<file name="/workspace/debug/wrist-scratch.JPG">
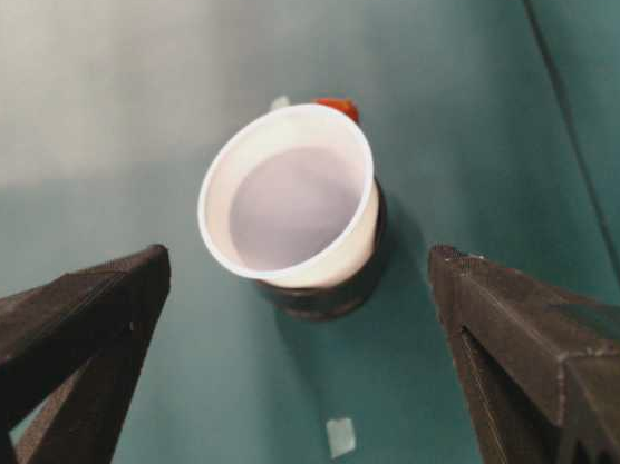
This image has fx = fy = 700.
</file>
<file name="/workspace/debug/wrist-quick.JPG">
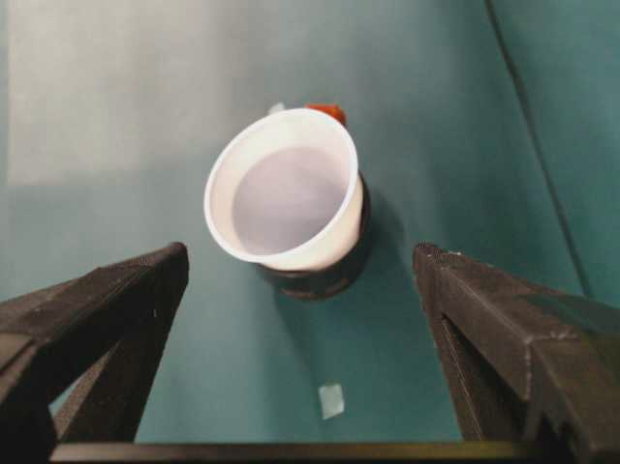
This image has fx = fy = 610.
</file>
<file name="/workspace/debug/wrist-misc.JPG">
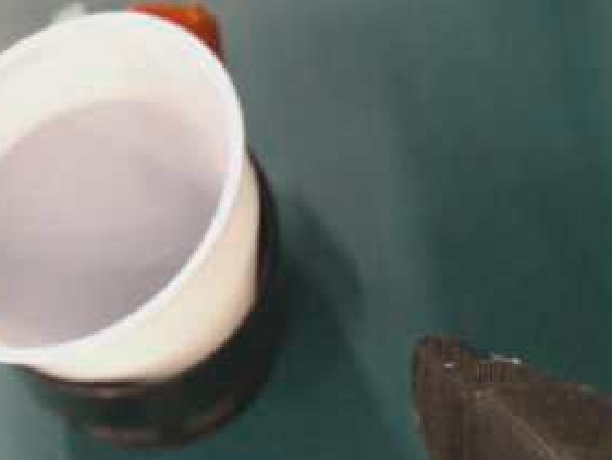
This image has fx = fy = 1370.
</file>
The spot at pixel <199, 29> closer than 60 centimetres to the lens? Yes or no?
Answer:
yes
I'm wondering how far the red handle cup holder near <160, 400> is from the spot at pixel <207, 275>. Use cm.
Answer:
5.4
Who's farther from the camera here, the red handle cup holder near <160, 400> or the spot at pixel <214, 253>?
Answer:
red handle cup holder near <160, 400>
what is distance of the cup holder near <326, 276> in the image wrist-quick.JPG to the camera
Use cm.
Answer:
32.5
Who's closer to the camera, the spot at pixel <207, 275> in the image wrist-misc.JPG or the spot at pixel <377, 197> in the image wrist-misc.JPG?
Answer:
spot at pixel <207, 275> in the image wrist-misc.JPG
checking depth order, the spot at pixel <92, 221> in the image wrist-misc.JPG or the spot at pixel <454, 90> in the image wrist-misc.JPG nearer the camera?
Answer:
spot at pixel <92, 221> in the image wrist-misc.JPG
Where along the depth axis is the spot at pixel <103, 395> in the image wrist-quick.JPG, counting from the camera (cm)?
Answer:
9.3
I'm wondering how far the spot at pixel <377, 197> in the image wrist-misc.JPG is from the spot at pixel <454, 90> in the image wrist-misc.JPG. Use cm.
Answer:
3.9
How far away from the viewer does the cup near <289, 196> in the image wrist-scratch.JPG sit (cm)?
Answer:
33.9
